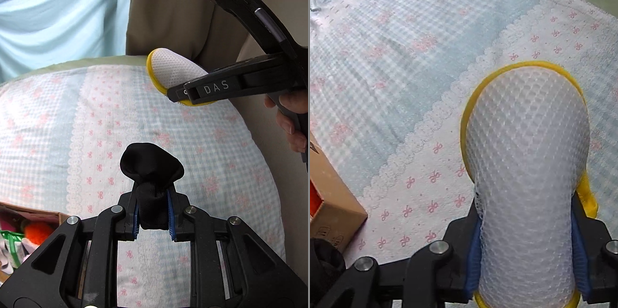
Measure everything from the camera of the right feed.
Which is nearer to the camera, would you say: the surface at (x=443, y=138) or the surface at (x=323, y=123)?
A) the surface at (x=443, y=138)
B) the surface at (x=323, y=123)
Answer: A
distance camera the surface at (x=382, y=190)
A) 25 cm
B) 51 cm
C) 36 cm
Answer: C
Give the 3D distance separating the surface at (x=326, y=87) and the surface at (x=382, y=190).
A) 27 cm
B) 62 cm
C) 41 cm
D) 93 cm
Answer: A
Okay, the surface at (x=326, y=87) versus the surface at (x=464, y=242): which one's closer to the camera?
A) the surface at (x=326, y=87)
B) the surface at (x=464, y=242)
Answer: B
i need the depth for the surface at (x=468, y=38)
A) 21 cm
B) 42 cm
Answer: B
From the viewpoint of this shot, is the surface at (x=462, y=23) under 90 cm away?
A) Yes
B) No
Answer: A
